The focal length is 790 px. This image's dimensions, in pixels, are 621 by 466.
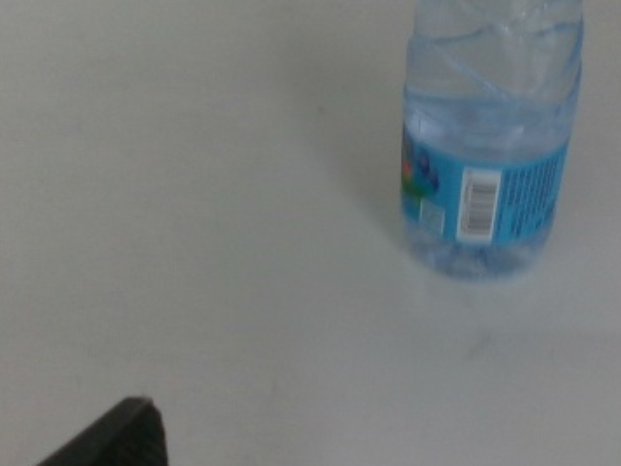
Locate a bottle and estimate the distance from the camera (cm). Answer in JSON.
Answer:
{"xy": [491, 119], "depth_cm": 26.5}

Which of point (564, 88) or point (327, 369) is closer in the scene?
point (564, 88)

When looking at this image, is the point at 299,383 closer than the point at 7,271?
Yes

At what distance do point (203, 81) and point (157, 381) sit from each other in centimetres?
21.2

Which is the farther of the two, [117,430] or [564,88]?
[564,88]

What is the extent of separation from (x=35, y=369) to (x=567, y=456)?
7.37 inches

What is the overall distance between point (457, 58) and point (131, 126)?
207 millimetres

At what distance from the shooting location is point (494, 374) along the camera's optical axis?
280 mm

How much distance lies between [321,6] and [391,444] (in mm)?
340

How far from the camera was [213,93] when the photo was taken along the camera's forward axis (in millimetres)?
436

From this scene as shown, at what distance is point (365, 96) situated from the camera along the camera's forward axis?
1.410 feet

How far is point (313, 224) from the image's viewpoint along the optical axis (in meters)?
0.348

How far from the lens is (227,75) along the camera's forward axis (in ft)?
1.478

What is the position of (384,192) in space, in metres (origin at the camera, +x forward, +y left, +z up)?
(0.364, -0.034, 0.019)

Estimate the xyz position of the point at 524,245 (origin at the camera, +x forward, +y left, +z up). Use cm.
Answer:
(30.3, -8.3, -0.5)

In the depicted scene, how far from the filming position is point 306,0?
1.721 ft

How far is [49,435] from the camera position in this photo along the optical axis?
0.268 m

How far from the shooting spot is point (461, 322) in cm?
30.0
